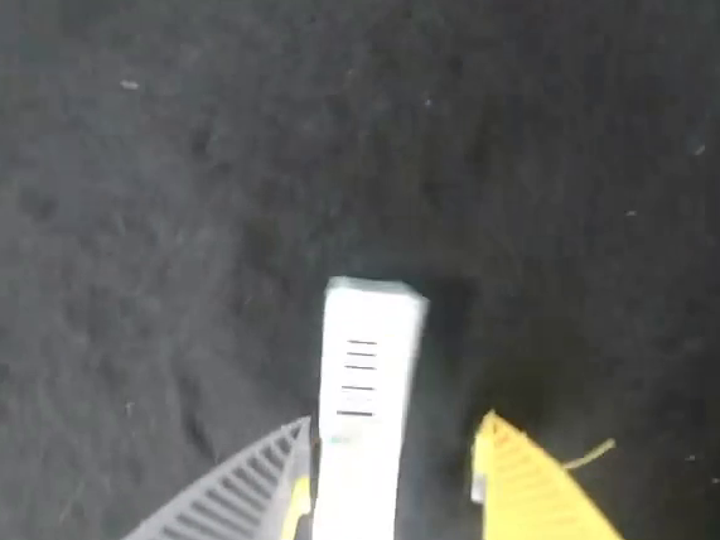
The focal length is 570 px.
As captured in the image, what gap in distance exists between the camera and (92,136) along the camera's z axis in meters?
0.166

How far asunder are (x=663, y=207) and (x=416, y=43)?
0.066 meters

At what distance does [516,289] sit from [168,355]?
10.2 centimetres

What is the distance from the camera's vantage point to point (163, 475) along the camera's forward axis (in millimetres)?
178

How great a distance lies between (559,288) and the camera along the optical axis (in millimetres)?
131

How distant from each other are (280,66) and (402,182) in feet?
0.141

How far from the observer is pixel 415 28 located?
132 mm

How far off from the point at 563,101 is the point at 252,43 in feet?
0.253

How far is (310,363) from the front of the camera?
0.155 metres

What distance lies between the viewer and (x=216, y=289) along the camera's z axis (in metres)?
0.161

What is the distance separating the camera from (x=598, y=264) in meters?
0.128

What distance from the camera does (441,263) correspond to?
0.455 ft

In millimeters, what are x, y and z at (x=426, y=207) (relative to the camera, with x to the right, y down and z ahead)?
(16, -15, 138)

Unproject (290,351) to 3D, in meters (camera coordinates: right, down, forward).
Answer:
(-0.019, 0.022, 0.156)
